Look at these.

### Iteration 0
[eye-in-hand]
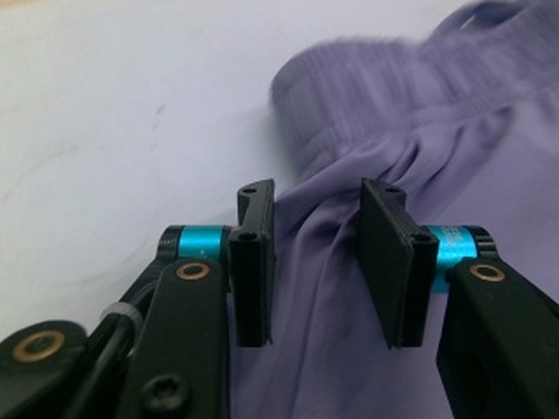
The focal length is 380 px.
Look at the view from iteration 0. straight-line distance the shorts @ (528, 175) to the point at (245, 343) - 10.1 cm.

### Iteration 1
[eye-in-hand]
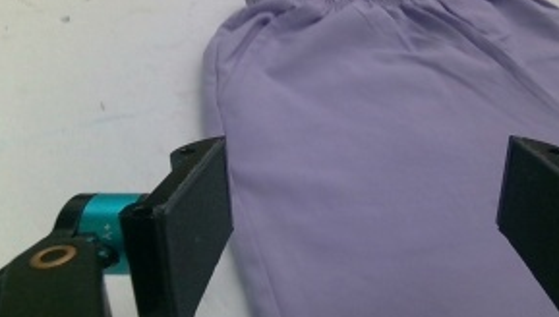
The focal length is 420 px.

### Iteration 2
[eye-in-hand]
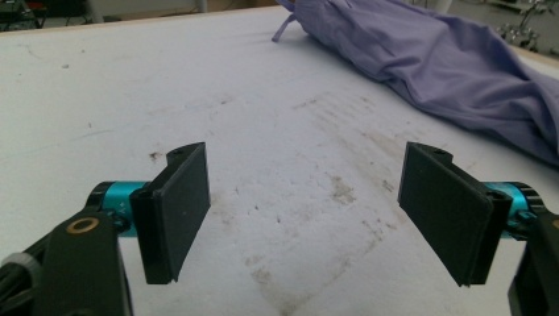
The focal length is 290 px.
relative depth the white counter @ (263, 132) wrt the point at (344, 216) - 5.0 cm.

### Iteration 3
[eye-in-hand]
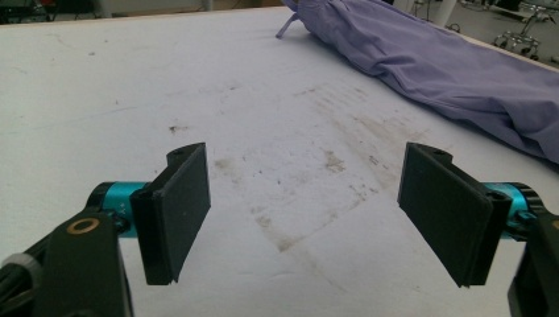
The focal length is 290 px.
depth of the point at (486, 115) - 24.3 cm.
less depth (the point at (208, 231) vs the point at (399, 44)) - The point at (208, 231).
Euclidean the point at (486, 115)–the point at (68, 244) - 29.2 cm.
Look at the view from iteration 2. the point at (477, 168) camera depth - 20.0 cm.
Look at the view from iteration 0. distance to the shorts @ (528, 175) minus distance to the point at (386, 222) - 3.6 cm.
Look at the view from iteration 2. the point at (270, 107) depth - 23.2 cm.
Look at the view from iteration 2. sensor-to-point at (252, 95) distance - 24.4 cm.
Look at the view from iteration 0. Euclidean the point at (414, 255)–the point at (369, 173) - 4.1 cm.
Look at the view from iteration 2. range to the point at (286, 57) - 31.1 cm.
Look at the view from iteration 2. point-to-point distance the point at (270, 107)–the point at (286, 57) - 10.6 cm.
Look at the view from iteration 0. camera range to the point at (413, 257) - 7.2 cm.
